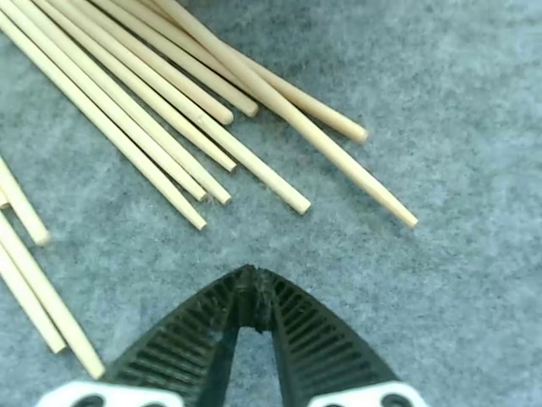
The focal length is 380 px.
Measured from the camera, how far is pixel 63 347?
13.7cm

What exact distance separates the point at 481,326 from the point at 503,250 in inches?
1.09

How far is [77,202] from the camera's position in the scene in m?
0.15

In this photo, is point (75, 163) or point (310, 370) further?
point (75, 163)

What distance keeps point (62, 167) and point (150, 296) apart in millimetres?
63

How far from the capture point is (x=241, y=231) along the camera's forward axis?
0.14 m

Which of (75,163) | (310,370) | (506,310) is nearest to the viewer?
(310,370)

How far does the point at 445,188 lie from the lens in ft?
0.46

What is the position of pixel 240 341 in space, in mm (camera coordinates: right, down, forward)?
(-14, 49, 136)

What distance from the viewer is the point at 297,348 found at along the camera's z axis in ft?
0.30

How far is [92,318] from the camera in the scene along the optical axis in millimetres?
141

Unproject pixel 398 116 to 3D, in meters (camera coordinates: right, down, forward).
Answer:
(0.045, -0.033, 0.146)

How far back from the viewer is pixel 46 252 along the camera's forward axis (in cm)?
14.7

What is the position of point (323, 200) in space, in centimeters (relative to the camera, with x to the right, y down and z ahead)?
(1.6, -0.1, 14.3)

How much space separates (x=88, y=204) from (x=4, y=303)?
48mm

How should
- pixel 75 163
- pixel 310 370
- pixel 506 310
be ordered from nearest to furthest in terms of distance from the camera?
1. pixel 310 370
2. pixel 506 310
3. pixel 75 163

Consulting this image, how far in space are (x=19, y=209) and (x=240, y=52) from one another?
4.15 inches

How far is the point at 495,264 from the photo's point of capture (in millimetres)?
135

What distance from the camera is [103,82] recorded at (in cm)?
15.3

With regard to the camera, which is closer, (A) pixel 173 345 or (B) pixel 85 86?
(A) pixel 173 345

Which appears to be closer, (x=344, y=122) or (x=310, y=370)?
(x=310, y=370)

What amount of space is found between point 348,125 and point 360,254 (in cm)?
4.8
